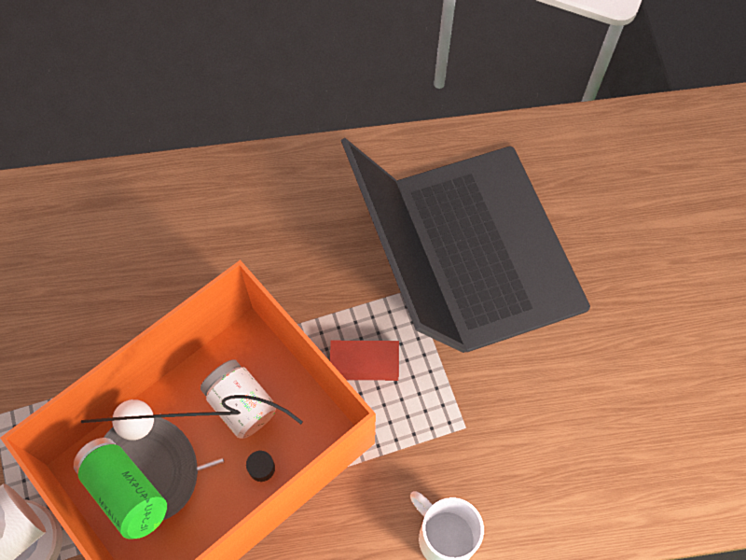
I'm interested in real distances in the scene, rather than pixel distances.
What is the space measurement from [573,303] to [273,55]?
1.314 metres

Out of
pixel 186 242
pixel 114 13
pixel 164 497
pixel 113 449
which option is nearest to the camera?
pixel 113 449

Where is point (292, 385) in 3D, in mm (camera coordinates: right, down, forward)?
(-125, 164, 1406)

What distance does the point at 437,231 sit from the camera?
150.6 centimetres

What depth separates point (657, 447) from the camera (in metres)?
1.375

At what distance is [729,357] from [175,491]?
0.880 m

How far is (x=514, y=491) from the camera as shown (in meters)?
1.347

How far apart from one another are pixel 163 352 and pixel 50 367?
20.9 cm

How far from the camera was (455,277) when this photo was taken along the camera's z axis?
1.471 m

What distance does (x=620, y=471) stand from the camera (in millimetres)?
1359

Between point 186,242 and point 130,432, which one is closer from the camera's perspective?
point 130,432

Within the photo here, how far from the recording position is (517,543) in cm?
131.6

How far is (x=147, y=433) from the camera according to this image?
128.5 cm

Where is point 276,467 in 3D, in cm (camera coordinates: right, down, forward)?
(-14.4, 28.0, 135.5)

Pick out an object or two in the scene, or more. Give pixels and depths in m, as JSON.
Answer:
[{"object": "jar", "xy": [238, 384], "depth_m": 1.300}]

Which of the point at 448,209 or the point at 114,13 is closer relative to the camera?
the point at 448,209

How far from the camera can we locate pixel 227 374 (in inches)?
51.36

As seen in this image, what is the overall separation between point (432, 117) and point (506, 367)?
1.095 metres
